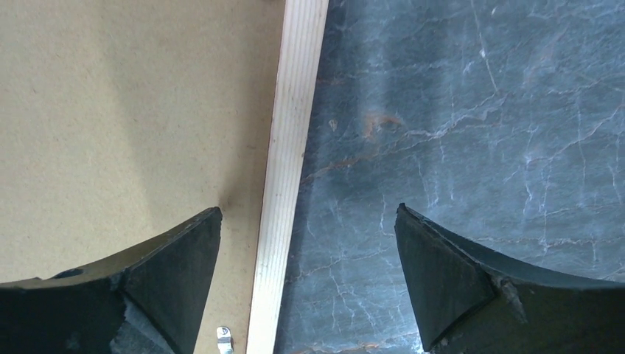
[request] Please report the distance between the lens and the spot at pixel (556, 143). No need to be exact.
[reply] 156 mm
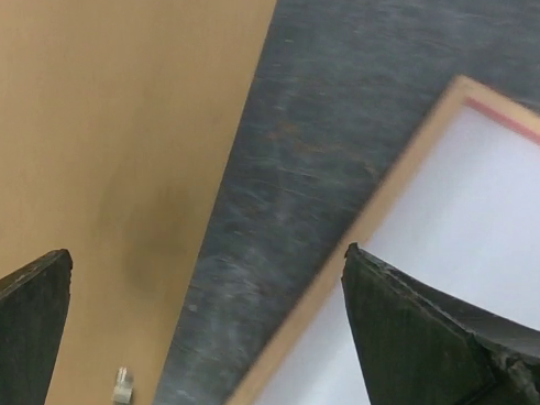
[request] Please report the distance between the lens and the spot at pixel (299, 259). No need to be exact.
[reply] 407 mm
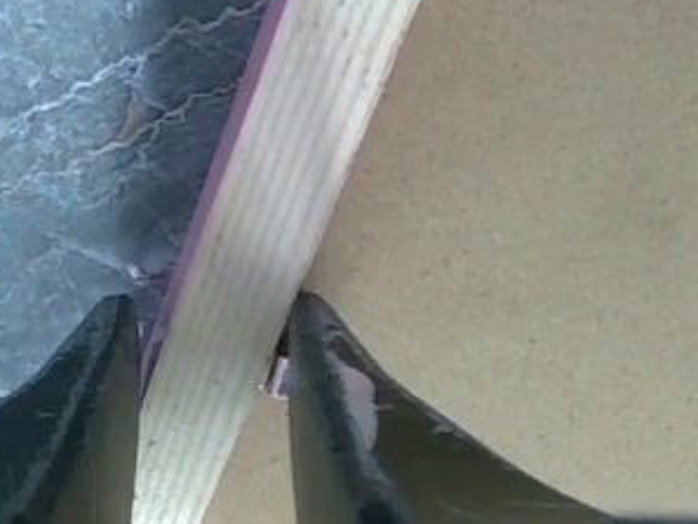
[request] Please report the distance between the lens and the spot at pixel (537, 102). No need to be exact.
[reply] 149 mm
